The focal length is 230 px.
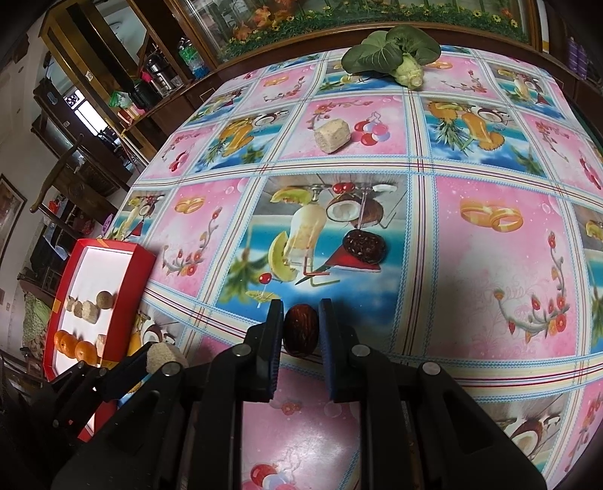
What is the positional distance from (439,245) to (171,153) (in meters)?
0.42

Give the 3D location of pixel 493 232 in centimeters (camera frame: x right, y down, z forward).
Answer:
(13.0, -1.1, 11.4)

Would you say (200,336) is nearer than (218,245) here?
Yes

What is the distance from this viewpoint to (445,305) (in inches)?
4.29

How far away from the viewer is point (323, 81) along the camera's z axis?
303 millimetres

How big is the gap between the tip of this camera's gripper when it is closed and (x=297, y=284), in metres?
0.02

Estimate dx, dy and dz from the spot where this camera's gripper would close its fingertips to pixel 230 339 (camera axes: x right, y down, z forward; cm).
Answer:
(-4.8, 2.6, 1.6)

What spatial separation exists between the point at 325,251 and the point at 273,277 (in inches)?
1.57

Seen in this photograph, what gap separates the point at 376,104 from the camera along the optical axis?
221 mm

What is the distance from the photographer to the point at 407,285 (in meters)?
0.12

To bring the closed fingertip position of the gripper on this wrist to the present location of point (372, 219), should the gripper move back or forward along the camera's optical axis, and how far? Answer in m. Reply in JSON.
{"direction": "forward", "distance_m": 0.023}

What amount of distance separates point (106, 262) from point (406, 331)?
36.4cm

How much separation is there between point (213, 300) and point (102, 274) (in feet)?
0.74

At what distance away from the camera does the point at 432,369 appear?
0.06m

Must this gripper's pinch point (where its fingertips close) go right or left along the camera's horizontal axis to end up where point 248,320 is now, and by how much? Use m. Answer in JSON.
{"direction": "left", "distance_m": 0.035}

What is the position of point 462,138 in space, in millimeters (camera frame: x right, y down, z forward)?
(152, -102, 157)

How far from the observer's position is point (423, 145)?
0.17 m

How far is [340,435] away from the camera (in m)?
0.09

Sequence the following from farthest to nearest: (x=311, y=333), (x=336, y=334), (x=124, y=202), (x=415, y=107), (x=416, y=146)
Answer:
(x=124, y=202), (x=415, y=107), (x=416, y=146), (x=311, y=333), (x=336, y=334)

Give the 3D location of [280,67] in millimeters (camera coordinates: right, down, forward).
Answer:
(-38, -378, 375)

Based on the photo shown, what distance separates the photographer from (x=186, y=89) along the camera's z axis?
40.55 inches

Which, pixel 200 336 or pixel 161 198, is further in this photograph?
pixel 161 198

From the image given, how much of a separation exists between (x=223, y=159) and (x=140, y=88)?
1605mm

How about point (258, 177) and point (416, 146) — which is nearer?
point (416, 146)

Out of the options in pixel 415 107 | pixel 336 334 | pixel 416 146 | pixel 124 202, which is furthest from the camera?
pixel 124 202

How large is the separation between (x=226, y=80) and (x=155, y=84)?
633 mm

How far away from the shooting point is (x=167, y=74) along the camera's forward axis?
1131mm
